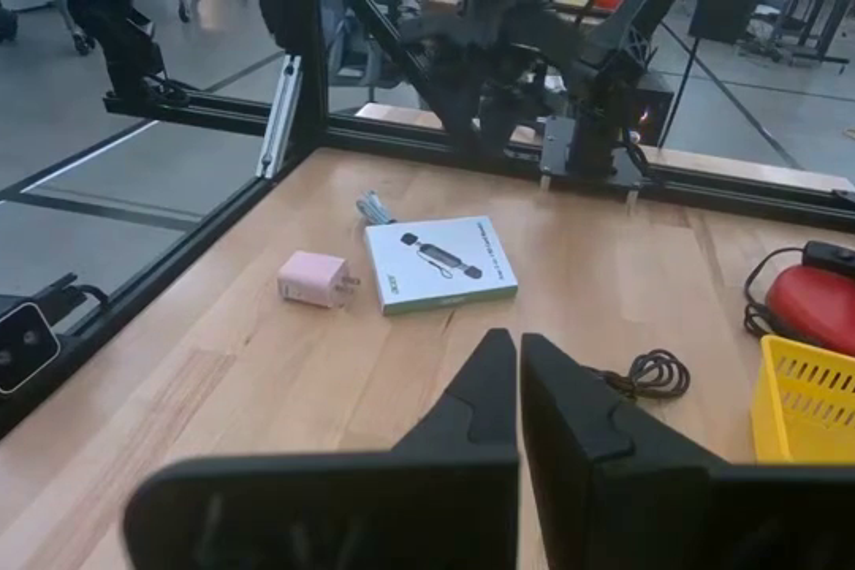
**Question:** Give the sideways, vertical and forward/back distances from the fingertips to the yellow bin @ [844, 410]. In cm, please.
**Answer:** right 24.5 cm / down 15.2 cm / forward 20.8 cm

